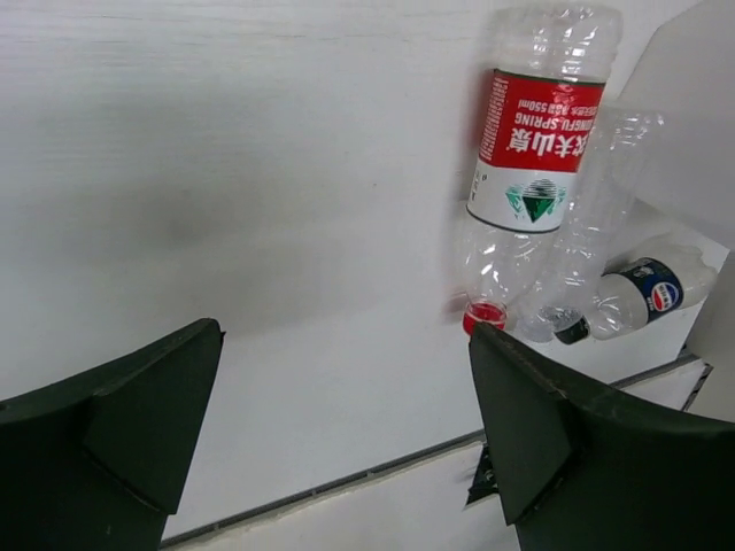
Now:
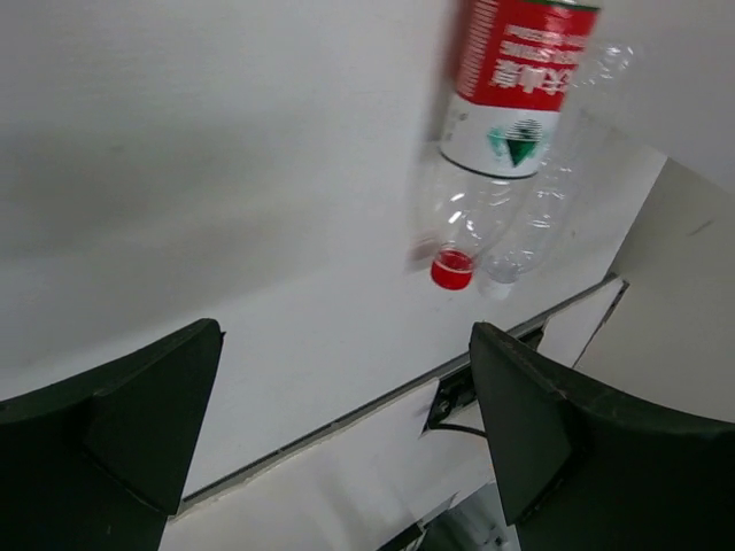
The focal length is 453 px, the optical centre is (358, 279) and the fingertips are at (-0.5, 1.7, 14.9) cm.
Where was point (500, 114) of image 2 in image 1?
[516, 174]
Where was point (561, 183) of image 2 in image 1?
[587, 241]
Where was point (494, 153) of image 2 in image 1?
[513, 209]
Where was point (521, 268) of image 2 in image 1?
[556, 325]
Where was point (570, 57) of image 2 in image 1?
[576, 125]
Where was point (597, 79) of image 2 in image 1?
[617, 145]
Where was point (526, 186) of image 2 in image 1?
[547, 241]
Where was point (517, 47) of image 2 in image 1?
[527, 117]
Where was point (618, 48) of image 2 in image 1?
[635, 118]
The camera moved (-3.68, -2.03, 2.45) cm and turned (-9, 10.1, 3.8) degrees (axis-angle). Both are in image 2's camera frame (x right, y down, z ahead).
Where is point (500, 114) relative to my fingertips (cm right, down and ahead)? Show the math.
Match in image 1: (516, 174)
Lens distortion: small
Corrected for the turn = (516, 174) rotated by (9, -10.1, -3.8) degrees = (427, 94)
Disparity in x = 427 - 500 = -73 px
Pixels from centre = 427 - 358 = 69 px
Depth = (focal length × move right - pixels from centre × move ahead) / disparity = (453 × (-3.68) - 69 × 2.45) / (-73) = (-1667.04 - 169.05) / (-73) = -1836.09 / (-73) = 25.2 cm
Right of the camera ≈ 8.0 cm
Down from the camera ≈ -9.3 cm
From the fingertips = (right, down, depth) - fingertips = (8.0, -9.3, 25.2) - (-0.5, 1.7, 14.9) = (8.5, -11.0, 10.3) cm
Between the fingers? no
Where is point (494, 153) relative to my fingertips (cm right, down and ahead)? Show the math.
Match in image 1: (513, 209)
Lens distortion: small
Corrected for the turn = (513, 209) rotated by (9, -10.1, -3.8) degrees = (425, 131)
Disparity in x = 425 - 494 = -69 px
Pixels from centre = 425 - 358 = 67 px
Depth = (focal length × move right - pixels from centre × move ahead) / disparity = (453 × (-3.68) - 67 × 2.45) / (-69) = (-1667.04 - 164.15) / (-69) = -1831.19 / (-69) = 26.5 cm
Right of the camera = (x - centre x) × depth / focal length = (494 - 358) × 26.5 / 453 = 8.0 cm
Down from the camera = (y - centre y) × depth / focal length = (153 - 279) × 26.5 / 453 = -7.4 cm
From the fingertips = (right, down, depth) - fingertips = (8.0, -7.4, 26.5) - (-0.5, 1.7, 14.9) = (8.5, -9.1, 11.6) cm
Between the fingers? no
